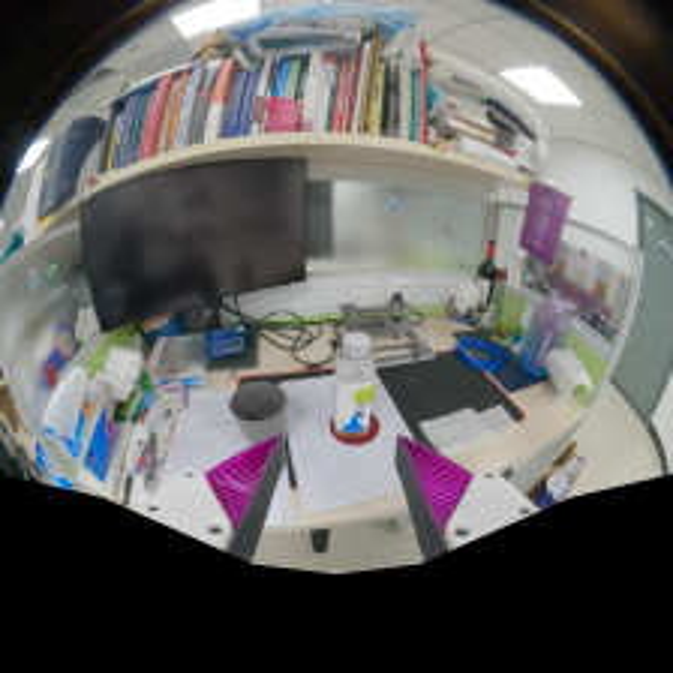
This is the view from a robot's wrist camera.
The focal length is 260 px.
Is the black notebook at column 452, row 389 or is the gray cup at column 259, row 395 the farther one from the camera? The black notebook.
What's the depth of the dark monitor at column 193, row 241 in this frame? 56.1 centimetres.
Could you tell me how far apart the gray cup at column 259, row 395 and the black notebook at column 452, row 389 really are? 46.7 centimetres.
The dark monitor at column 193, row 241 from point column 392, row 467, distance? 67.9 centimetres.
Now determine: the round red coaster at column 356, row 440 or the cluttered white desk at column 347, row 485, which is farther from the camera? The round red coaster.
